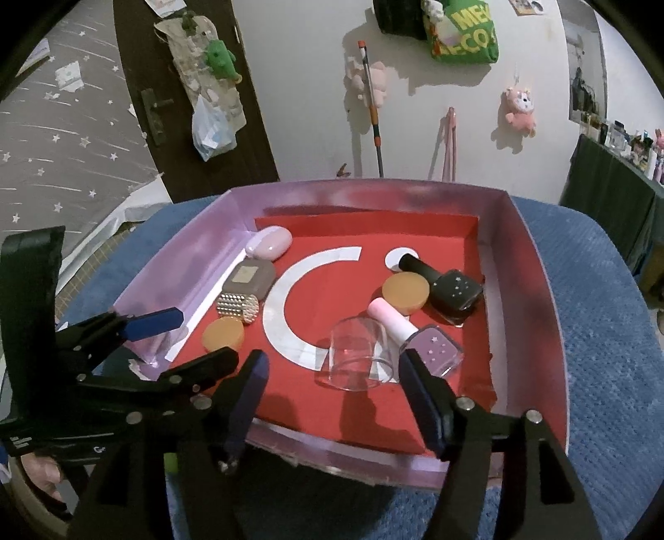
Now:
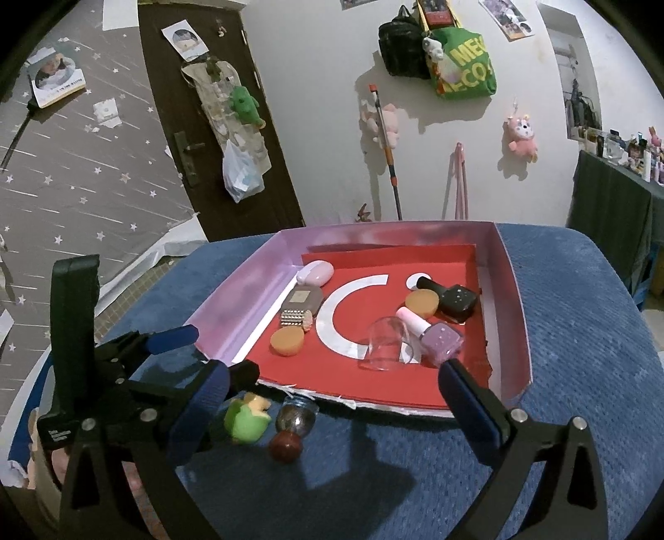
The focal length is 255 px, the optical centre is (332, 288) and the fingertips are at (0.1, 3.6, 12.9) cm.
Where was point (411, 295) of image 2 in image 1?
[391, 280]
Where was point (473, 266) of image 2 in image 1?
[473, 244]
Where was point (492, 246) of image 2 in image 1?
[501, 219]
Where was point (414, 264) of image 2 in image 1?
[397, 236]
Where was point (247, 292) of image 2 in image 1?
[192, 266]
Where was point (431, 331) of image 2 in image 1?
[417, 340]
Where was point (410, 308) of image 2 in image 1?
[389, 300]
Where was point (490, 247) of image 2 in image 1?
[498, 221]
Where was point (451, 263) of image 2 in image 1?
[445, 238]
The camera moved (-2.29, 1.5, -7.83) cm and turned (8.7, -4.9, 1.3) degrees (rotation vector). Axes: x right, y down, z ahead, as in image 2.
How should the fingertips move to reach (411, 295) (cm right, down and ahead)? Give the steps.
Match in image 1: (391, 280)
Lens distortion: small
Without the rotation = (391, 280) rotated by (-8.7, 4.9, -1.3) degrees = (415, 318)
Parallax in y = 318 - 295 = 23 px
Pixels from centre = 318 - 288 = 30 px
Depth = (focal length * move down - pixels from centre * move ahead) / parallax = (255 * 1.5 - 30 * (-7.83)) / 23 = (382.5 - (-234.9)) / 23 = 617.4 / 23 = 26.8 cm
Right of the camera ≈ 8.5 cm
Down from the camera ≈ 0.8 cm
From the fingertips = (right, down, depth) - fingertips = (8.5, 0.8, 26.8) - (0.1, 3.6, 12.9) = (8.4, -2.8, 13.9) cm
Would the fingertips close on that exact spot? no
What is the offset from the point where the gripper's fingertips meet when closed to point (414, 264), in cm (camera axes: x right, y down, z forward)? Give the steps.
Match in image 1: (397, 236)
Lens distortion: small
Without the rotation = (397, 236) rotated by (-8.7, 4.9, -1.3) degrees = (419, 273)
Parallax in y = 273 - 264 = 9 px, too small to triangulate
Estimated depth ≈ 33.4 cm
Right of the camera ≈ 11.2 cm
Down from the camera ≈ -3.2 cm
From the fingertips = (right, down, depth) - fingertips = (11.2, -3.2, 33.4) - (0.1, 3.6, 12.9) = (11.1, -6.8, 20.5) cm
Would the fingertips close on that exact spot? no
